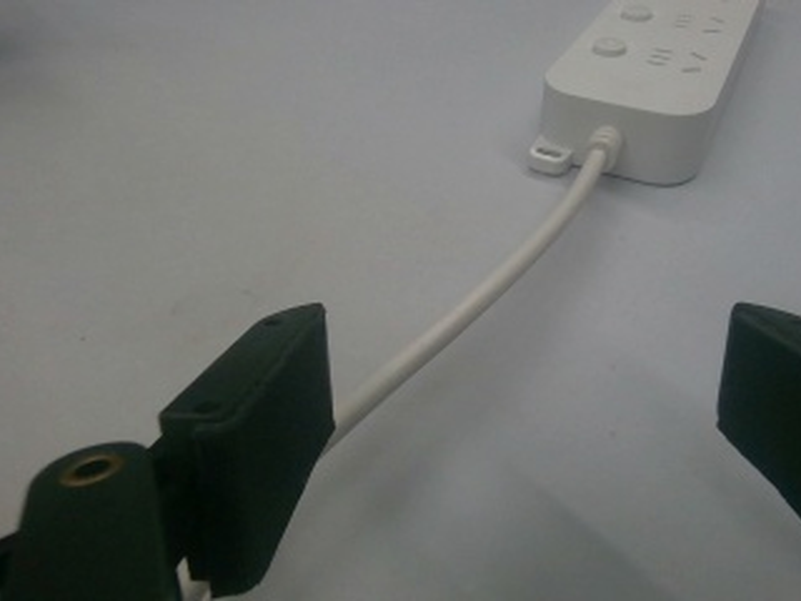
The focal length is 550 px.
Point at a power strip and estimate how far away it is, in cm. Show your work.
Position in the image: (639, 78)
Edge pixels: (553, 65), (725, 102)
Apparent size = √((725 − 553)² + (102 − 65)²) = 176 px
Real size ≈ 6.7 cm
Depth = focal length × real size ÷ apparent size = 550 × 6.7 ÷ 176 = 20.9 cm
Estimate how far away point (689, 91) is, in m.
0.20
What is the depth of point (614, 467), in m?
0.14
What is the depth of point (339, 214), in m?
0.21
